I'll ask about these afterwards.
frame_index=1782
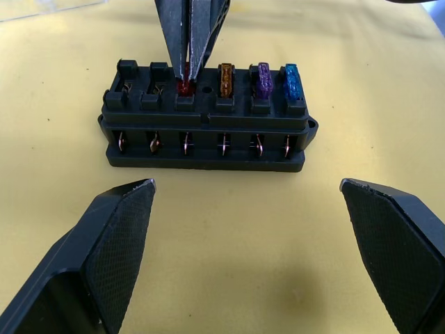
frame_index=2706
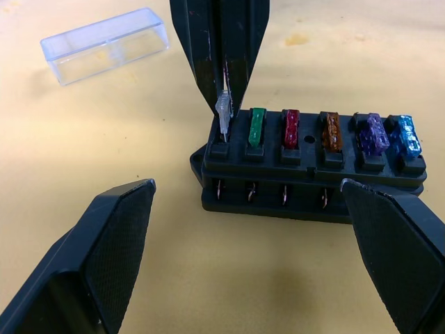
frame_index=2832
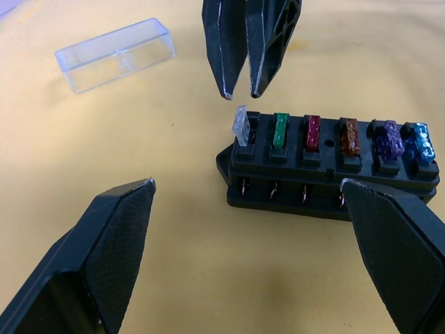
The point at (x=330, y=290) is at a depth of 10.8 cm.
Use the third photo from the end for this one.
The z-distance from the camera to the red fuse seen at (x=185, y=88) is 12.0 cm.
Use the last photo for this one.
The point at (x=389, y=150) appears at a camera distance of 11.8 cm.
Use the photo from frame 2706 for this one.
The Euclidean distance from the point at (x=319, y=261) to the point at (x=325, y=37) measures 18.4 cm.
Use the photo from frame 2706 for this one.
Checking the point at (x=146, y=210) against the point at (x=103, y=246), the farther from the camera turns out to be the point at (x=146, y=210).
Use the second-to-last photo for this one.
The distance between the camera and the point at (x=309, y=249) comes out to 11.7 cm.
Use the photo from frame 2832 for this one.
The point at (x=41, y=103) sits 21.6 cm from the camera.
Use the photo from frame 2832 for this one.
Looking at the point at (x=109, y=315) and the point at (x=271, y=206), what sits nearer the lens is the point at (x=109, y=315).
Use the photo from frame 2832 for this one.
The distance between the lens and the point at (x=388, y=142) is 12.0 cm.
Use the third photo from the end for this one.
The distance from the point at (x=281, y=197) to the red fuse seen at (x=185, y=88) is 6.7 cm.
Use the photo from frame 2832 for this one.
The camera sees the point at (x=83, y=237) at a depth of 6.1 cm.
